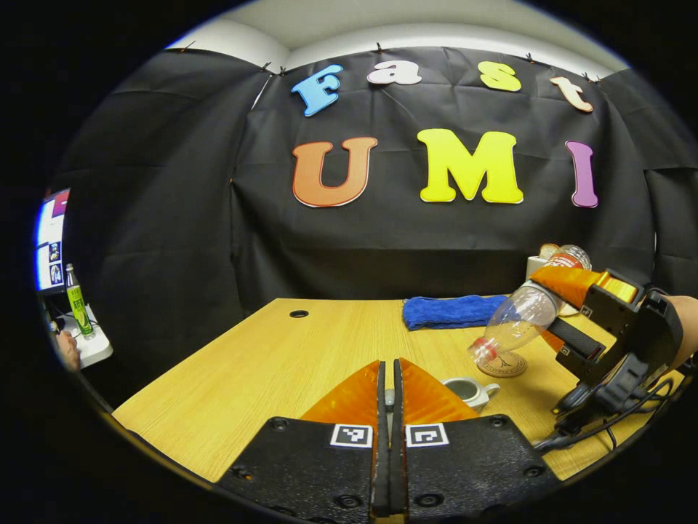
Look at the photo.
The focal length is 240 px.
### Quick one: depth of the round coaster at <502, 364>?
10.7 inches

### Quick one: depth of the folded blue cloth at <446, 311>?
18.6 inches

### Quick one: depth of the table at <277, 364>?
13.3 inches

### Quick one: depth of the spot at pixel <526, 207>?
20.8 inches

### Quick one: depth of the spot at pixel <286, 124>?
28.9 inches

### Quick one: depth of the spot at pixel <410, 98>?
24.0 inches

